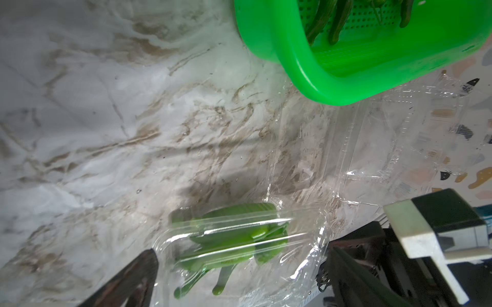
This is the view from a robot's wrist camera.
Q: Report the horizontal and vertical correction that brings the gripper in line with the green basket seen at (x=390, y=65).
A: right by 119mm, up by 88mm
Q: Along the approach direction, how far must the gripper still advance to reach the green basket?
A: 94mm
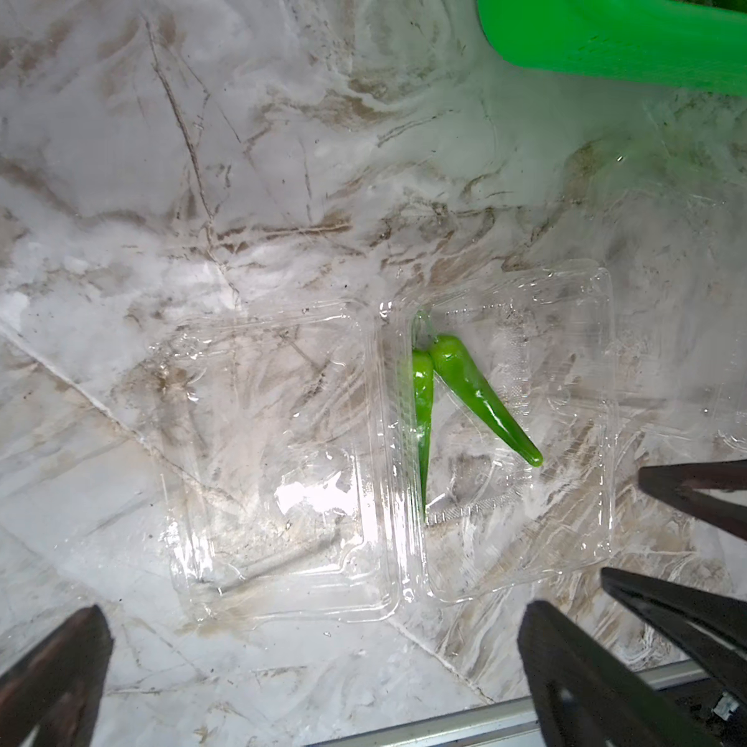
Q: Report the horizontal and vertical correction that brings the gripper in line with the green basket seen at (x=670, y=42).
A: right by 160mm, up by 133mm
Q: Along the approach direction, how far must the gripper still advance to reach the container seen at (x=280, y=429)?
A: 154mm
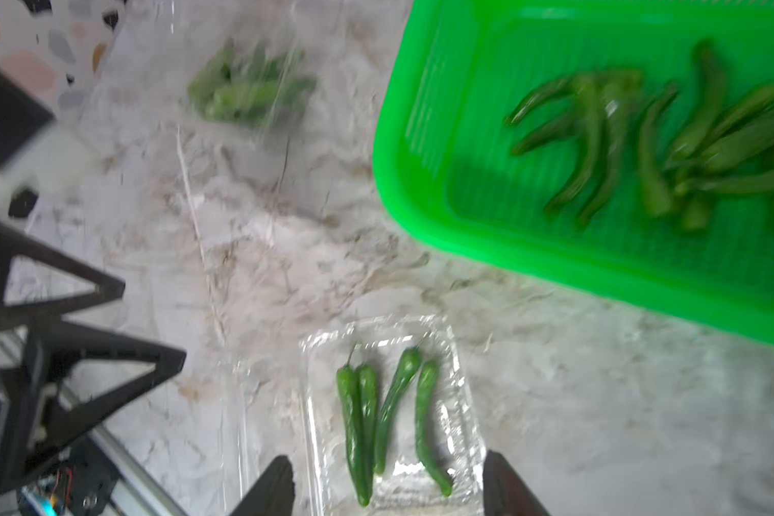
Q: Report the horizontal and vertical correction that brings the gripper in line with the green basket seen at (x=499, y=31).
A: right by 99mm, up by 136mm
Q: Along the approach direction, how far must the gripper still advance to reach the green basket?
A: 315mm
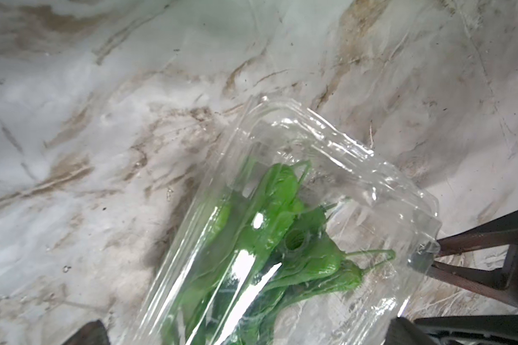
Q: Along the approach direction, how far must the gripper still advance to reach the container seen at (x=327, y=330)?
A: 103mm
